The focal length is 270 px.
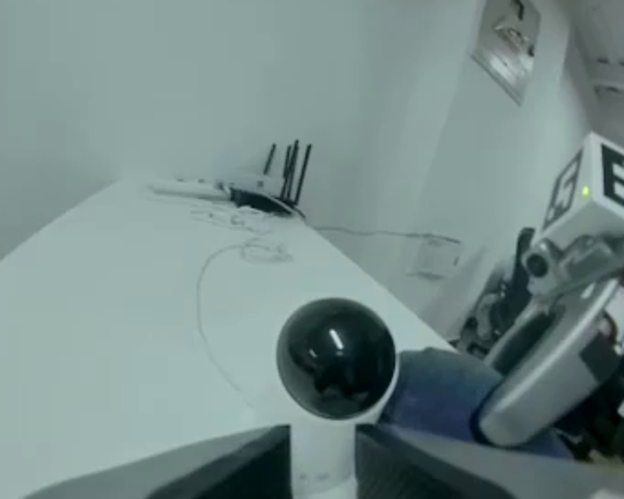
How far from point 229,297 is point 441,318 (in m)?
1.532

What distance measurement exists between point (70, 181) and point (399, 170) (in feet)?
4.059

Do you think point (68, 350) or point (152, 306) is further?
point (152, 306)

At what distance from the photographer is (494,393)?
0.101 meters

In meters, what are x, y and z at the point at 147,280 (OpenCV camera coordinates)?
(-0.204, 0.034, 0.311)

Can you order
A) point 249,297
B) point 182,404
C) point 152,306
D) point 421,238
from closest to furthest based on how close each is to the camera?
point 182,404 → point 152,306 → point 249,297 → point 421,238

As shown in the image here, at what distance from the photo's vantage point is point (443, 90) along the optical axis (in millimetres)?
997

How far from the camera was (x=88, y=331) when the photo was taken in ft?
0.662

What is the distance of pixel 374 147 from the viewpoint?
3.697 feet

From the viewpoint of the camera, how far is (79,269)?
0.952 feet

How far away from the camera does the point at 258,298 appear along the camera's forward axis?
0.343m

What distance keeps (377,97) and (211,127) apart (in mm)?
648

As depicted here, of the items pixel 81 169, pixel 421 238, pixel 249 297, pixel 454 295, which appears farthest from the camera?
pixel 454 295

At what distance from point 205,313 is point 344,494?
22.0cm

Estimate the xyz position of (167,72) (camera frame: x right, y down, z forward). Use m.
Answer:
(-0.445, -0.571, 0.755)

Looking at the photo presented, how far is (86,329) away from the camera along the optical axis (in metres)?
0.203

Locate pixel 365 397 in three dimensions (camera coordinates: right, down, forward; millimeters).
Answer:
(24, 67, 112)

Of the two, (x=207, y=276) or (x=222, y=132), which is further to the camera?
(x=222, y=132)

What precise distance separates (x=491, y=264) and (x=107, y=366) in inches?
72.66

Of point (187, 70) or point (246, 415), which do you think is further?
point (187, 70)

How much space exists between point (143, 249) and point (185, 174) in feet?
1.967

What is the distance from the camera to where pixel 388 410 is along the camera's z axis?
12.0 centimetres

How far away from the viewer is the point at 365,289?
461 mm
